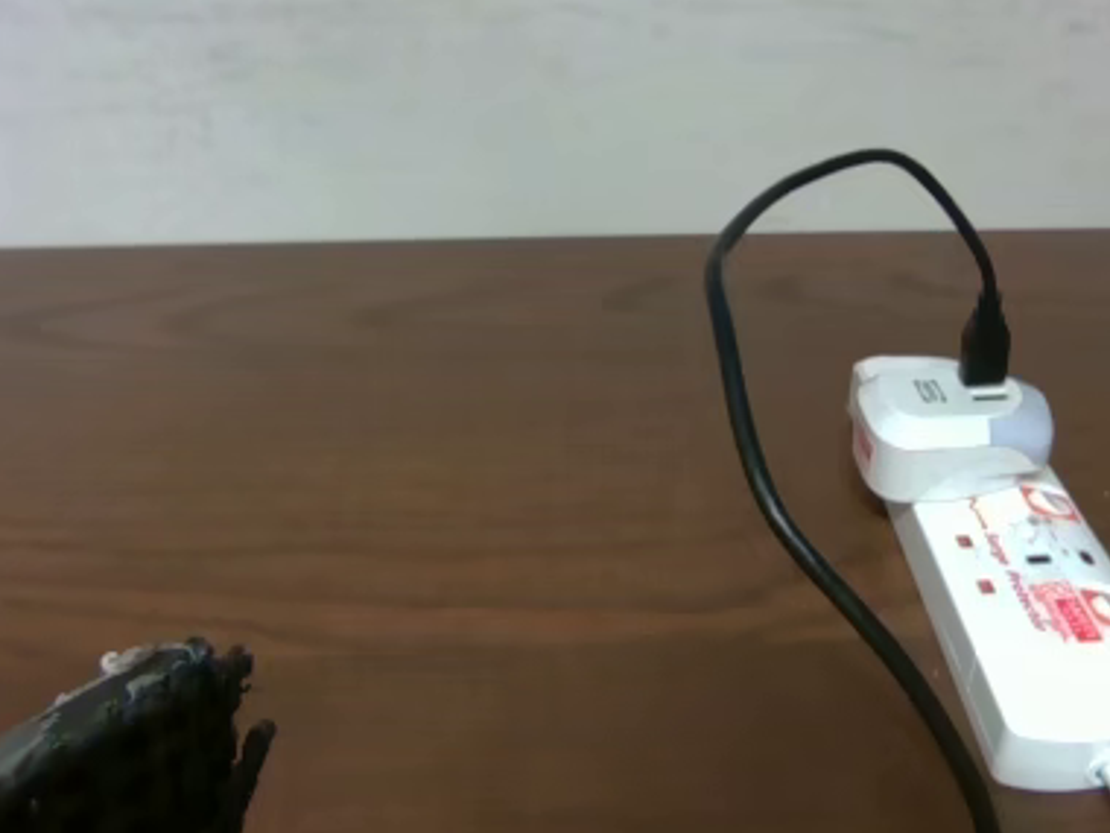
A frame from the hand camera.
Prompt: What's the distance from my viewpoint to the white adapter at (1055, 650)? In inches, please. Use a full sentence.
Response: The distance from the camera to the white adapter at (1055, 650) is 11.3 inches.

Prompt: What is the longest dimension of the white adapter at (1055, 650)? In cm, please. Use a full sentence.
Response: The length of the white adapter at (1055, 650) is about 14.9 centimeters.

